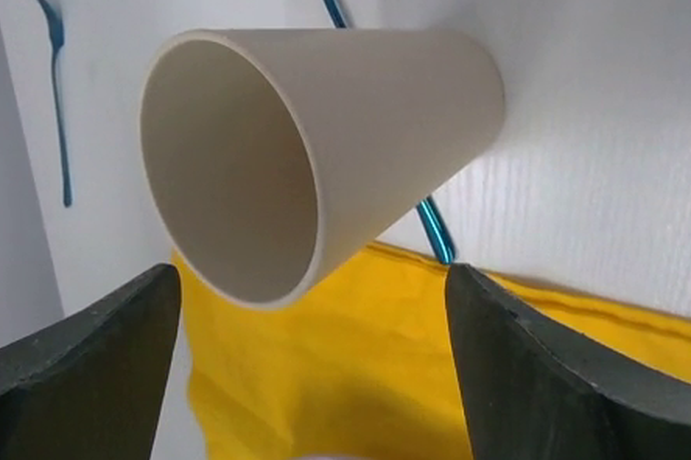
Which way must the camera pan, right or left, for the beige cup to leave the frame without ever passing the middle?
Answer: right
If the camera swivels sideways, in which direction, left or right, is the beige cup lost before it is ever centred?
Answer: right
